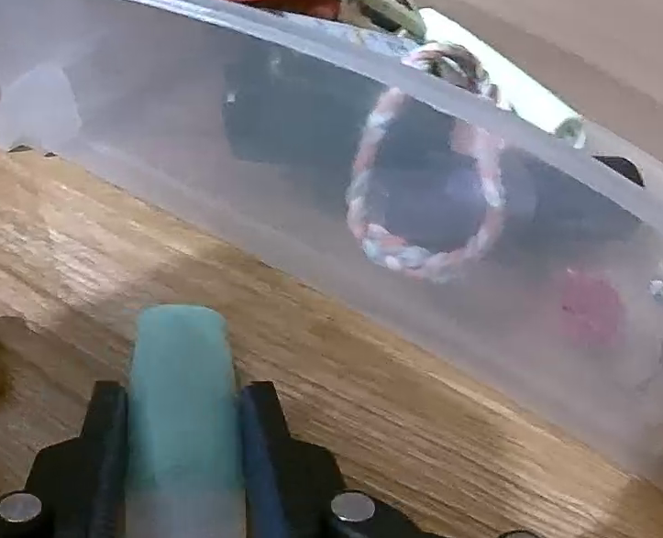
- Checking: how far is the spot at (248,185) from my camera right now, in cm? Return JSON.
- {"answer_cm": 13.1}
- quick q: the spot at (504,208) under 13 centimeters from the cam? Return JSON.
- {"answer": true}
- Is the spot at (262,116) further back in the scene than the spot at (479,449)? Return JSON.
- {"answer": false}
- what depth is the spot at (27,5) at
In cm, please. Return JSON.
- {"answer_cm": 10.9}
- How far into the scene is the spot at (393,371), counting from the camera, in cm? Return JSON.
- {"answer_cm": 14.3}
- What's the camera's distance to the spot at (134,343), in cm? Return JSON.
- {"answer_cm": 13.4}
